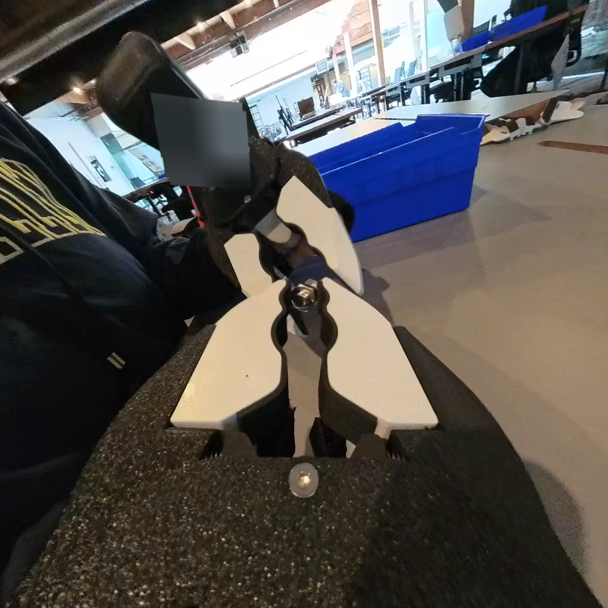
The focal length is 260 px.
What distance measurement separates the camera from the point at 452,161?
298mm

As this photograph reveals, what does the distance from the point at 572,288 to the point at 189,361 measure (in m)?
0.27

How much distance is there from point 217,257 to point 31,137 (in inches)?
10.25

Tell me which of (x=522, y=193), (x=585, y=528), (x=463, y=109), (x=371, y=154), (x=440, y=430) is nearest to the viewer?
(x=440, y=430)

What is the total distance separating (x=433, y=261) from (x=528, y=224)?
10.7 centimetres

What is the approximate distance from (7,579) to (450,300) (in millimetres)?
332

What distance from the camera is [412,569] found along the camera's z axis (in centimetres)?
3.8

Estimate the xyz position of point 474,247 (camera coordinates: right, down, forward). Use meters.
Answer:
(0.181, -0.060, 0.272)

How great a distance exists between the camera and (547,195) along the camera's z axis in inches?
12.02

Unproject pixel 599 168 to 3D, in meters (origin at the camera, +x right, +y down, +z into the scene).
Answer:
(0.363, -0.166, 0.313)

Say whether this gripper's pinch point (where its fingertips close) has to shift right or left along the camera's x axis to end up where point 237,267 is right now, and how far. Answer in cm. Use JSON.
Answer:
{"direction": "left", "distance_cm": 4.7}

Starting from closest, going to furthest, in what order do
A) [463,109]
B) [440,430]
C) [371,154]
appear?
[440,430]
[371,154]
[463,109]

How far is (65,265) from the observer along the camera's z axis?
0.681 feet

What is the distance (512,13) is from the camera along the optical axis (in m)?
2.39

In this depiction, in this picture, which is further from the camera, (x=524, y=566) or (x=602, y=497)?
(x=602, y=497)

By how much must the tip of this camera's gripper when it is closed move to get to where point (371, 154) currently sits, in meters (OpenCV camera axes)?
(0.124, -0.265, 0.327)

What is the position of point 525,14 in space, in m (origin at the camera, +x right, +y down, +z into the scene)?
(1.856, -2.423, 2.137)

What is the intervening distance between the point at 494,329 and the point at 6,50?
6118mm

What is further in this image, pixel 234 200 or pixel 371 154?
pixel 371 154

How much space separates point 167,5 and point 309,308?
5.82 meters

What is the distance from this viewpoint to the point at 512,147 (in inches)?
18.33

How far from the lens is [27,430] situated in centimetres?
15.0

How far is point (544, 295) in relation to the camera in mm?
197

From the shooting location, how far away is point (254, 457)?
0.180 ft

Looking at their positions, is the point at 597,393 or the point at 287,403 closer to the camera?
the point at 287,403

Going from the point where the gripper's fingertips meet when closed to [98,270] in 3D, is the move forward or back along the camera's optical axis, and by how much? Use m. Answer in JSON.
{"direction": "forward", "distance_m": 0.088}

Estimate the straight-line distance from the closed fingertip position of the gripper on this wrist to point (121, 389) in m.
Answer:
0.18
